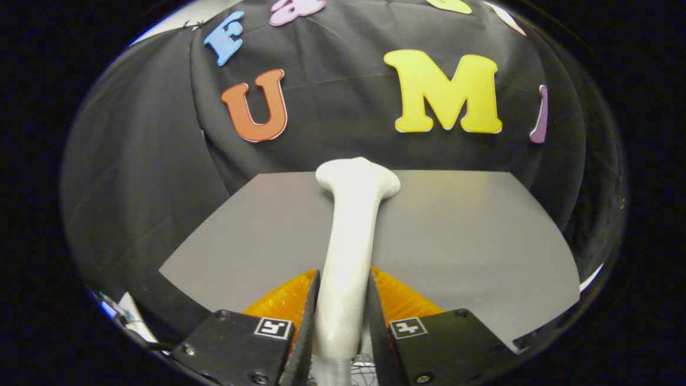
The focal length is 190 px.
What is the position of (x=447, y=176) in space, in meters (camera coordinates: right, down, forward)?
(0.165, -0.031, 0.269)

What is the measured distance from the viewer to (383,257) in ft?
0.530

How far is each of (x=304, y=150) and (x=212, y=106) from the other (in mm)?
472

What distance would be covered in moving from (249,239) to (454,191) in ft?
0.895

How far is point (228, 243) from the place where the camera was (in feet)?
0.636

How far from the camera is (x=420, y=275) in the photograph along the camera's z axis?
5.39 inches

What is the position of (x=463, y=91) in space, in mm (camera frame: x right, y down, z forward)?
(360, -354, 404)

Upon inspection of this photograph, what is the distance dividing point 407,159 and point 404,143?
6.6 cm

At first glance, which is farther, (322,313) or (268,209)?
(268,209)

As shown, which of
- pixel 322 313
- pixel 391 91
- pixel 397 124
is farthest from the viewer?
pixel 397 124

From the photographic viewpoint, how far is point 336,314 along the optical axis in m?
0.096

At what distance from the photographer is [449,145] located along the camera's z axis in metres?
0.528

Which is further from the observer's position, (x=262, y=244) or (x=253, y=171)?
(x=253, y=171)

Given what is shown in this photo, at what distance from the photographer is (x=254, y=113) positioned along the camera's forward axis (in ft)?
1.866

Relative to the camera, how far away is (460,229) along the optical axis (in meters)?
0.174

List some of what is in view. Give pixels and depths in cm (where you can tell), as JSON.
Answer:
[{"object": "white garment steamer", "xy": [350, 241]}, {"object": "grey table", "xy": [466, 234], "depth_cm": 16.5}, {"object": "orange garment", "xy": [403, 300], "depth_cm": 9.2}]

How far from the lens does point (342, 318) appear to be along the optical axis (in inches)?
3.71

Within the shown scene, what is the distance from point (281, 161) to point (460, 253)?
658 mm
